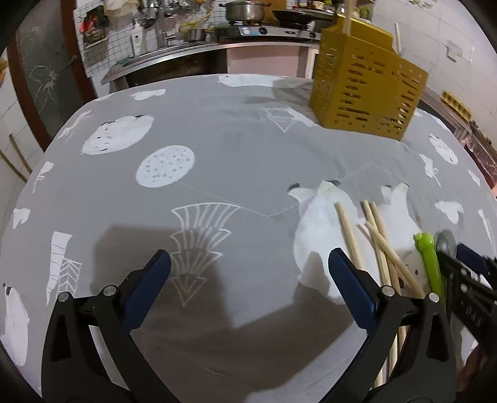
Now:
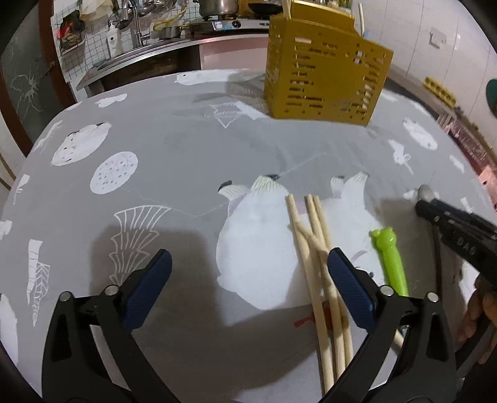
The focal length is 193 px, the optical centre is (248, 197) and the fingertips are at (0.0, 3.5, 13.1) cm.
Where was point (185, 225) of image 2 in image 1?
[258, 224]
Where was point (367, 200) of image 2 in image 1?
[409, 207]
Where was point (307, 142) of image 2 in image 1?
[357, 152]
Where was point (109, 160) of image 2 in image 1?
[158, 153]
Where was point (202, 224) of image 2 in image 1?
[275, 224]
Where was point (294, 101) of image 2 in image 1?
[344, 113]
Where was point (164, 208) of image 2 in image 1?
[233, 206]
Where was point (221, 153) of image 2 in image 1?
[284, 156]
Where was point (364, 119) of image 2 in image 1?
[399, 134]
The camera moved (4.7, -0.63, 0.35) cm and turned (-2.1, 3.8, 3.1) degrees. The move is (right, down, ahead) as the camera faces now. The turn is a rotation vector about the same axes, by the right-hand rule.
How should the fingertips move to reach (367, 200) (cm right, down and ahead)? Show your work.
Match in image 1: (409, 207)
Lens distortion: too large to triangulate
Depth ≈ 15.5 cm
Right of the camera ≈ 11.1 cm
Down from the camera ≈ 0.2 cm
Offset = (right, down, depth) − fingertips = (11.1, 0.2, 15.5) − (0.0, 3.5, 13.1) = (11.1, -3.3, 2.4) cm
Between the fingers? no
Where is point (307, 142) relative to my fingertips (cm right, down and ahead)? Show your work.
Match in image 1: (357, 152)
Lens distortion: too large to triangulate
Depth ≈ 19.8 cm
Right of the camera ≈ 6.5 cm
Down from the camera ≈ -6.1 cm
Offset = (right, down, depth) − fingertips = (6.5, -6.1, 19.8) − (0.0, 3.5, 13.1) = (6.5, -9.6, 6.7) cm
Between the fingers? no
